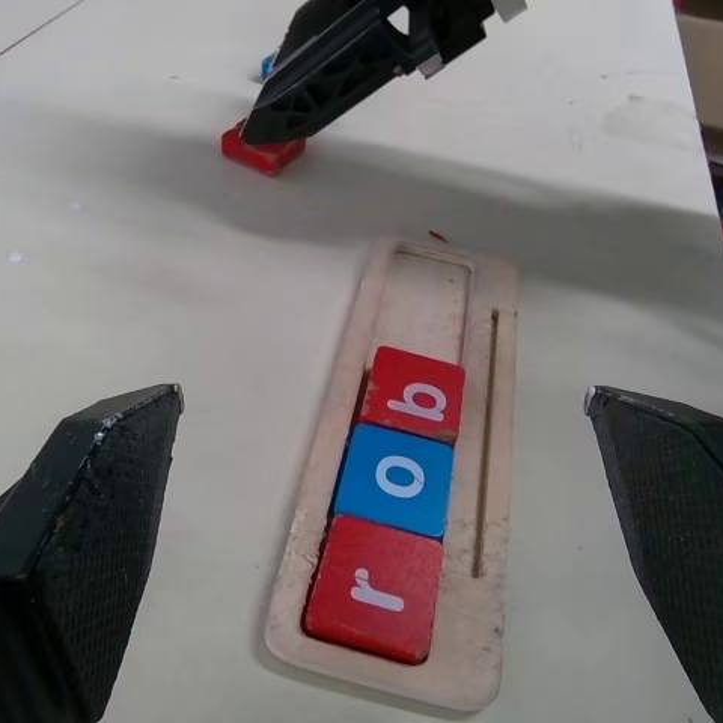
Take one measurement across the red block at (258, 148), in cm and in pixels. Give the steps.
Physical size ≈ 3.5 cm
Edge pixels: (221, 138), (293, 159)
Apparent size = √((293 - 221)² + (159 - 138)²) = 75 px
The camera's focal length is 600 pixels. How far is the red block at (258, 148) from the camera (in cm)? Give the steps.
Depth = focal length × physical size / apparent size = 600 × 3.5 / 75 = 28.0 cm
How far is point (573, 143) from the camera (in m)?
0.318
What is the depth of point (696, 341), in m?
0.225
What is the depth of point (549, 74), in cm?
37.2
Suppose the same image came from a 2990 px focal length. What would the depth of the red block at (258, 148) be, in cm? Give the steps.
Depth = focal length × physical size / apparent size = 2990 × 3.5 / 75 = 139.5 cm
